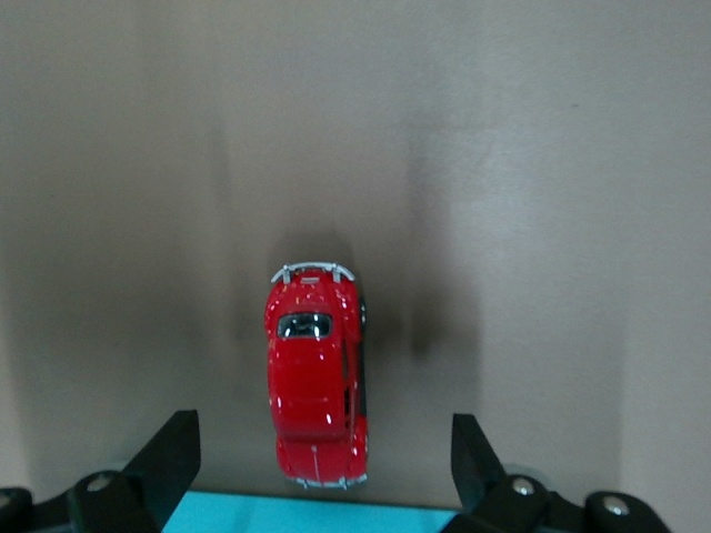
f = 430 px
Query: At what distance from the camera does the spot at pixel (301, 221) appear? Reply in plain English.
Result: The spot at pixel (301, 221) lies at roughly 8.3 inches from the camera.
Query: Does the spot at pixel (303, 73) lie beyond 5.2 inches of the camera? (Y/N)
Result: Y
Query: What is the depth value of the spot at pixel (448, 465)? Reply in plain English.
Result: The distance from the camera to the spot at pixel (448, 465) is 8.8 inches.
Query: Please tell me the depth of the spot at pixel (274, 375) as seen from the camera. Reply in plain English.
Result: The distance from the camera to the spot at pixel (274, 375) is 7.3 inches.
